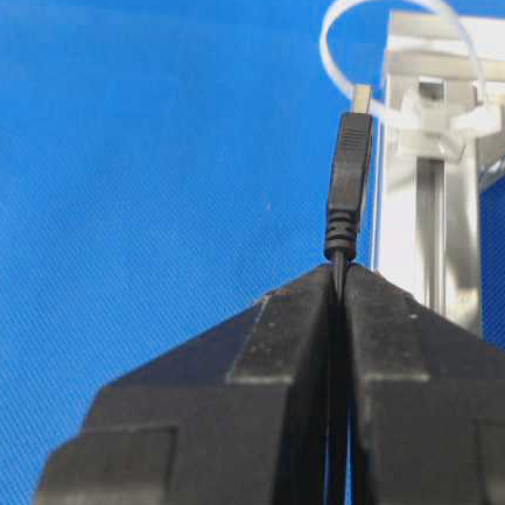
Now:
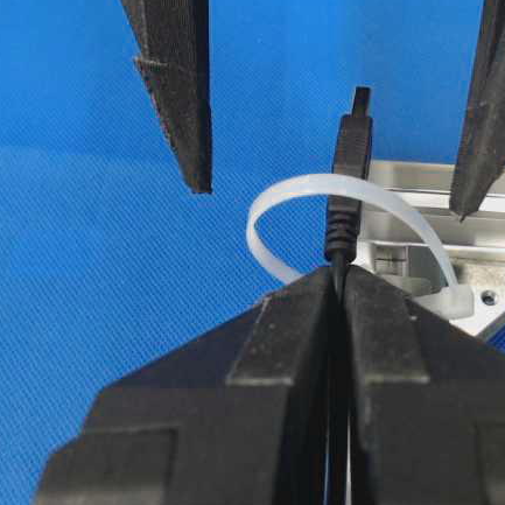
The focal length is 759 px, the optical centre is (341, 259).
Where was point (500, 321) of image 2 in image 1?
out of view
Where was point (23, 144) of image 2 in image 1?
[113, 8]
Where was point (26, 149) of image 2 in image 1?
[115, 12]
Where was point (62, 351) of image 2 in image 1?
[152, 171]
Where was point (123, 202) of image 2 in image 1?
[199, 57]
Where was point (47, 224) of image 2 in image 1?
[136, 72]
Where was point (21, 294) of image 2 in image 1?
[116, 126]
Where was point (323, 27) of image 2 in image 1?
out of view
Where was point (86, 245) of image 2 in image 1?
[170, 90]
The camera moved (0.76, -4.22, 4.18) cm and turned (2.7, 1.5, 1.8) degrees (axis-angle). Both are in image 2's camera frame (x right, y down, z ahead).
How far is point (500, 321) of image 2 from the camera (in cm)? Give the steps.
Same point in image 1: out of view, so can't triangulate
Estimated depth ≈ 20.2 cm
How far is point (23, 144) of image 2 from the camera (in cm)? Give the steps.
Same point in image 1: (113, 8)
Lens distortion: small
Without the rotation = (113, 8) rotated by (-2.7, -1.5, -1.8) degrees = (87, 53)
Disparity in y = 53 − 144 = -91 px
Pixels from centre = 53 − 259 = -206 px
Depth = (focal length × move down − pixels from centre × move ahead) / disparity = (759 × (-4.22) − (-206) × 4.18) / (-91) = (-3202.98 − (-861.08)) / (-91) = -2341.9 / (-91) = 25.7 cm
